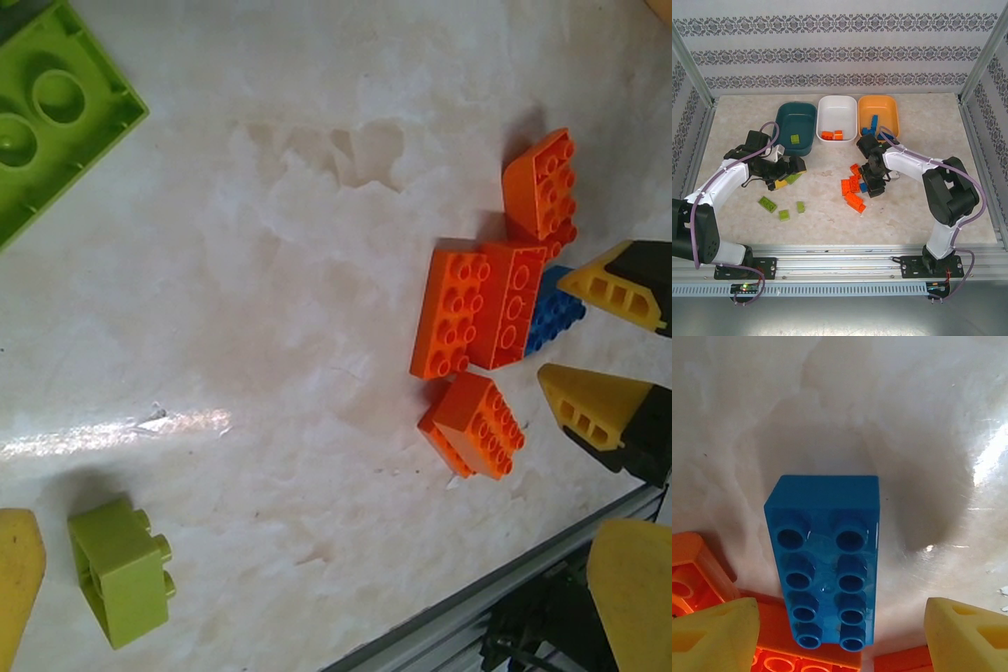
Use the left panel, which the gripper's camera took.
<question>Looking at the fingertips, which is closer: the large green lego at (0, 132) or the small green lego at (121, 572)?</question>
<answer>Of the large green lego at (0, 132) and the small green lego at (121, 572), the one the claw is nearest to is the small green lego.</answer>
